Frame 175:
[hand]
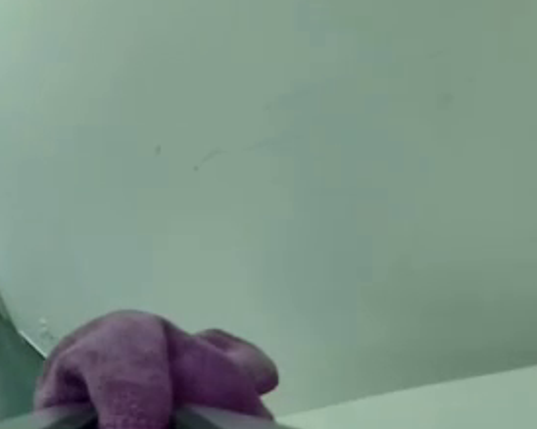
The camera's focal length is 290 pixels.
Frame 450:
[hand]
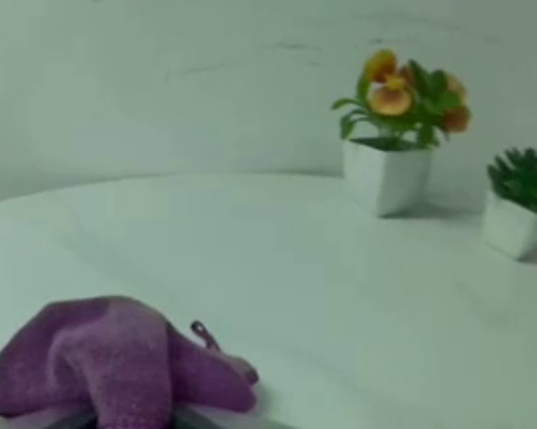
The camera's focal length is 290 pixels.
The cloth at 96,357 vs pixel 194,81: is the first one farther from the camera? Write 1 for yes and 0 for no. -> 0
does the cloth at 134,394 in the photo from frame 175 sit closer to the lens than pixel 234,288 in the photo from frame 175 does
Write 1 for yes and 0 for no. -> 1
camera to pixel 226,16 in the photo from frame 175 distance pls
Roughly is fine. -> Its depth is about 290mm.
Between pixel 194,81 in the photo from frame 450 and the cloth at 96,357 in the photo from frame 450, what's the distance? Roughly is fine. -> That's roughly 430mm.
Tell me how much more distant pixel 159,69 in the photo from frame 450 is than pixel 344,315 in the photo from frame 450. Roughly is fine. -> That's about 229mm.
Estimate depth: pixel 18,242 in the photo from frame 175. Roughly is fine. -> About 923mm from the camera.
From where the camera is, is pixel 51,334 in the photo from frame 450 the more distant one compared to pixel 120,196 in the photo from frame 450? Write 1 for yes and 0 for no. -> 0
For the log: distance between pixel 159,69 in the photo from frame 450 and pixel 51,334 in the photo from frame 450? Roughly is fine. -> Close to 442mm.
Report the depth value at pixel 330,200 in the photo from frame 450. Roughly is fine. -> It's 369mm away.
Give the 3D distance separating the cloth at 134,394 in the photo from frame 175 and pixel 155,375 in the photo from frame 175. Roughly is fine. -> approx 11mm
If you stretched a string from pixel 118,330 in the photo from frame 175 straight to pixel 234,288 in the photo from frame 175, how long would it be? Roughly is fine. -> Just about 304mm.
